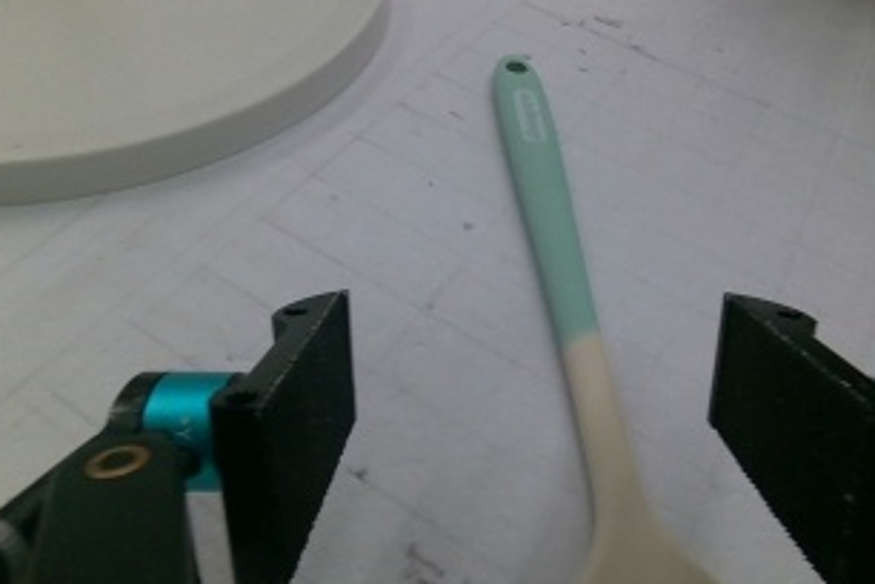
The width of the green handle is 1.2 centimeters.
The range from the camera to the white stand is 15.8 centimeters.
